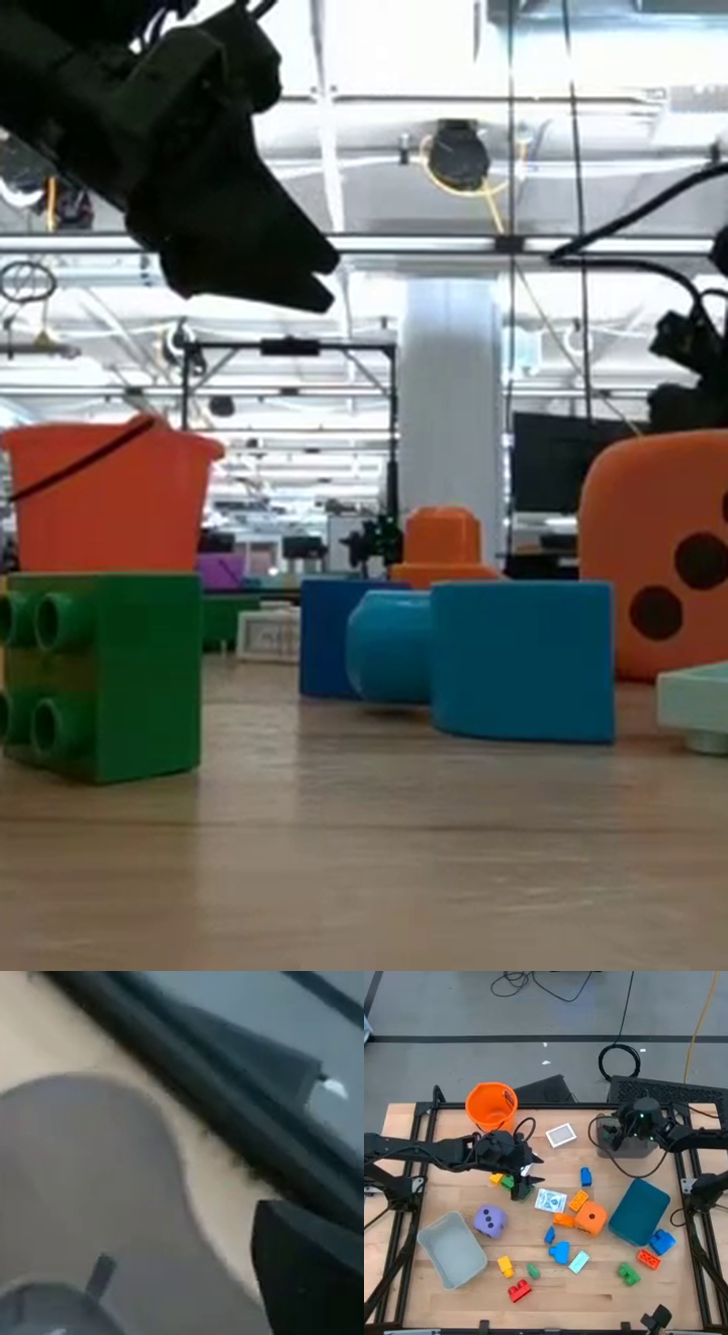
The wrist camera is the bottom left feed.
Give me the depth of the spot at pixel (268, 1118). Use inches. ~8.8 inches
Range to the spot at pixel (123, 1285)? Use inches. ~7.6 inches
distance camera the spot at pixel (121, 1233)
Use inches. ~8.0 inches
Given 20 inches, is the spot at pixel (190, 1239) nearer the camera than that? yes
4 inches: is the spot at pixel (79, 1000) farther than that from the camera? yes
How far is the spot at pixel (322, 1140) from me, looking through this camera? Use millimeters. ~220 millimeters
